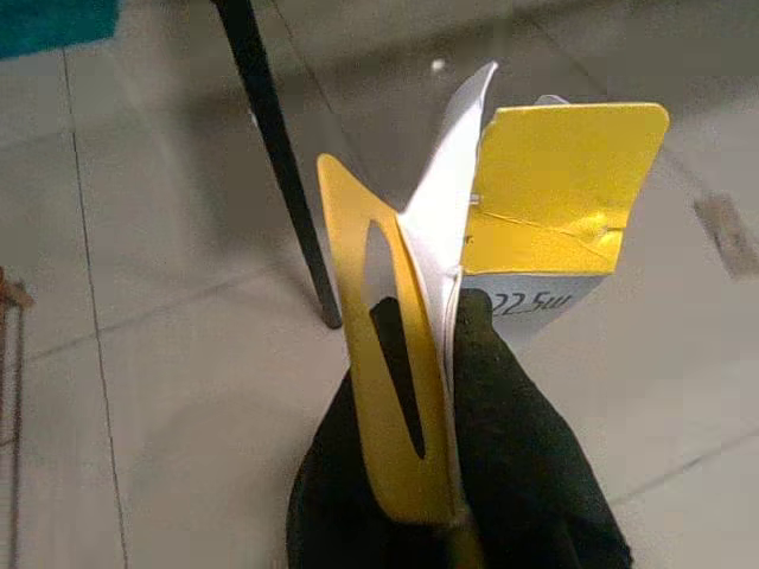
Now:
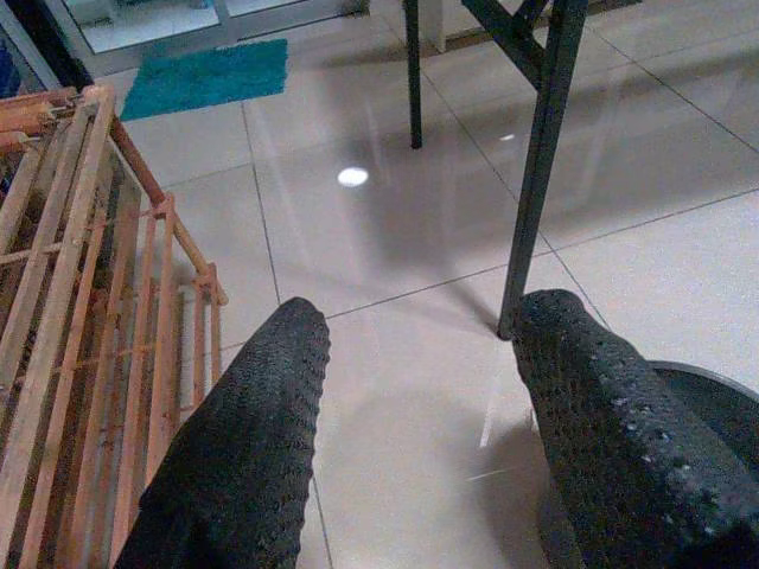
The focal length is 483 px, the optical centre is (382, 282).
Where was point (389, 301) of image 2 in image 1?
[215, 292]
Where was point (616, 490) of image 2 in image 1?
on the gripper
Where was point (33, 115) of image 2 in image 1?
out of view
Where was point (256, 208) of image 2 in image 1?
[74, 184]
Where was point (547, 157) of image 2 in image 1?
[292, 151]
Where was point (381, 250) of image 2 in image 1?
[211, 231]
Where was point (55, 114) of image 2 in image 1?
out of view
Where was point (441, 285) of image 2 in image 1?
[274, 267]
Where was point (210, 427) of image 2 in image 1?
on the gripper
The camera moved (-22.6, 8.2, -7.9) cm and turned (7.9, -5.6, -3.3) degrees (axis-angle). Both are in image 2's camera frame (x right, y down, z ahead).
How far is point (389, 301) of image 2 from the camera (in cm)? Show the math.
Match in image 1: (215, 292)
Lens distortion: small
Corrected for the turn = (215, 292) rotated by (-7.9, 5.6, 3.3) degrees = (263, 350)
Shift in x = 263 - 389 = -126 px
Pixels from centre = 263 - 382 = -119 px
Depth = (focal length * move right - pixels from centre * move ahead) / shift = (483 * (-22.6) - (-119) * (-7.9)) / (-126) = (-10915.8 - 940.1) / (-126) = -11855.9 / (-126) = 94.1 cm
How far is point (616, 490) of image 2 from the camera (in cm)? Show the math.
Match in image 1: it moves with the camera, so can't triangulate
Depth ≈ 6.0 cm
